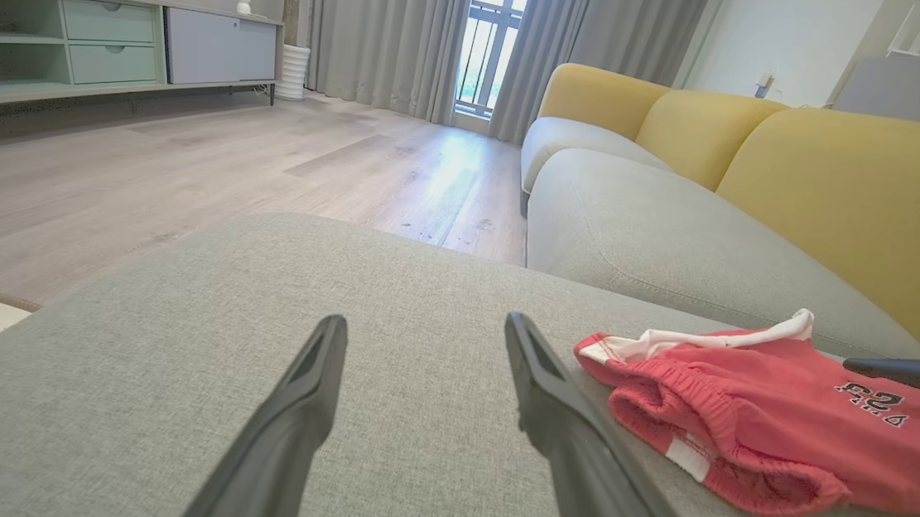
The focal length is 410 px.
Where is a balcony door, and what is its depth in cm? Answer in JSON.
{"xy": [488, 45], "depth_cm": 332.3}
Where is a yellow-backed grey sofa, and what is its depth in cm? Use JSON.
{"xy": [681, 244], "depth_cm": 64.8}
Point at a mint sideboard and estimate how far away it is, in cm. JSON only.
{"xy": [59, 54], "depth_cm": 134.4}
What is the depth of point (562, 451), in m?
0.07
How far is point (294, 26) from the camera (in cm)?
282.4
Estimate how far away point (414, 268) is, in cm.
36.5
